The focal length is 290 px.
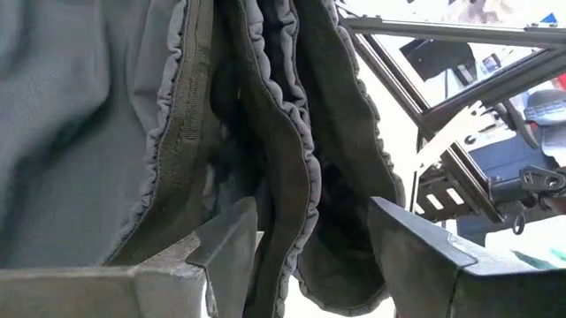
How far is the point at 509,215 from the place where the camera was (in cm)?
57.2

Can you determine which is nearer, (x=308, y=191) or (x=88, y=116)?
(x=308, y=191)

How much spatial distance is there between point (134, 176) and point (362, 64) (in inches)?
16.40

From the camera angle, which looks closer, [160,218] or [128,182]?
[160,218]

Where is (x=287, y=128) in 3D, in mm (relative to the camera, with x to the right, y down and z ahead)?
(1, -13, 112)

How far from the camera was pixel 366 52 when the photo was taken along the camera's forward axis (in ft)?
1.615

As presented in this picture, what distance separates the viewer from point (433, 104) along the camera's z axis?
0.570m

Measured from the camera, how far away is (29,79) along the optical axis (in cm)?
16.7

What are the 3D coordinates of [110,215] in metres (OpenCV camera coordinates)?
(-0.103, 0.031, 0.167)

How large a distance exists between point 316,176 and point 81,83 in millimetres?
166

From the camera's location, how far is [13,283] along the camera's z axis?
0.116 ft

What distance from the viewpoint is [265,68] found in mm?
109

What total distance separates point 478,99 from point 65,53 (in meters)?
0.561

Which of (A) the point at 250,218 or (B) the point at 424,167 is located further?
(B) the point at 424,167

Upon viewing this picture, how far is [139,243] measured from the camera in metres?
0.108

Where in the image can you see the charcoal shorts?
(265, 168)

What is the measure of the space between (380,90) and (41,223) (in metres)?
0.477

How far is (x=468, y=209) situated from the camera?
1.970 ft
